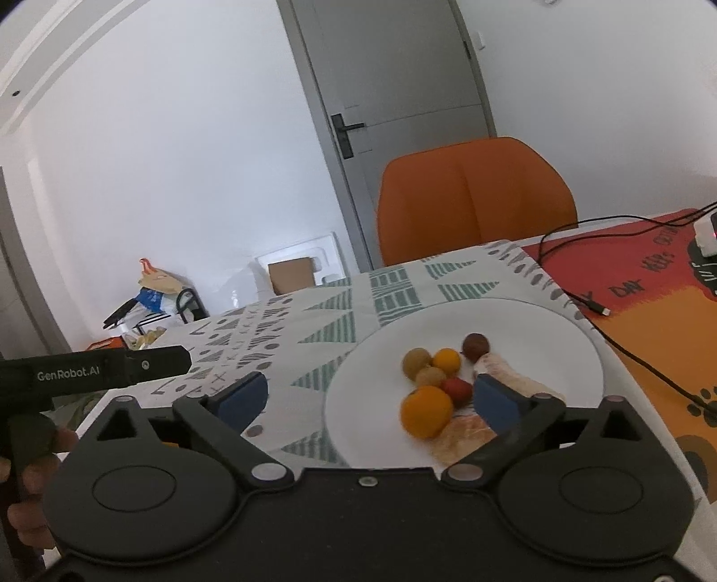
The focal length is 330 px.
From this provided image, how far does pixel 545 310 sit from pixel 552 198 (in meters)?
0.54

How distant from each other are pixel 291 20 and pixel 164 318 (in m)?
1.82

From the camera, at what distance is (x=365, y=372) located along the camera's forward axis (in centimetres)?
27.8

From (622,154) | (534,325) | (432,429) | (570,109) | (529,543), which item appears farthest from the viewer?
(570,109)

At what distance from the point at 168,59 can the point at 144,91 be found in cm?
23.4

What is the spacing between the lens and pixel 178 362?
18.1 cm

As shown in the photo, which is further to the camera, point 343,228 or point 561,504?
point 343,228

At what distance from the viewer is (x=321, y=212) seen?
66.81 inches

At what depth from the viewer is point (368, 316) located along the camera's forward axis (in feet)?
1.35

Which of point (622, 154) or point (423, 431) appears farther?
point (622, 154)

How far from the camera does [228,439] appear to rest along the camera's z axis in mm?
66

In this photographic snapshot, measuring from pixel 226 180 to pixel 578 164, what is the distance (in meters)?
1.64

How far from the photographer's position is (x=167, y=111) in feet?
4.64

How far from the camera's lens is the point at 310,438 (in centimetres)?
25.9

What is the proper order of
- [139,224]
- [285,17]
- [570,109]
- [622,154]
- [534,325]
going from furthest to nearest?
[139,224] > [285,17] > [570,109] > [622,154] > [534,325]

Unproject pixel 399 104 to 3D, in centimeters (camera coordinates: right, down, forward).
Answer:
(15.0, -94.7, 145.9)

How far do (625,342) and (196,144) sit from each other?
193.8 cm

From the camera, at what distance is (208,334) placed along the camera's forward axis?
51.3cm

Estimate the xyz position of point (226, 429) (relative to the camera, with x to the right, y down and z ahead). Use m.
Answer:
(-0.034, 0.032, 0.070)

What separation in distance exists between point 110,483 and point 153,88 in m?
2.14

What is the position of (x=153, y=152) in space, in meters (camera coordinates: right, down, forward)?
(-1.238, -0.829, 1.511)

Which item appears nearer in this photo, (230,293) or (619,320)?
(619,320)

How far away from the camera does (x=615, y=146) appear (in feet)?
2.21
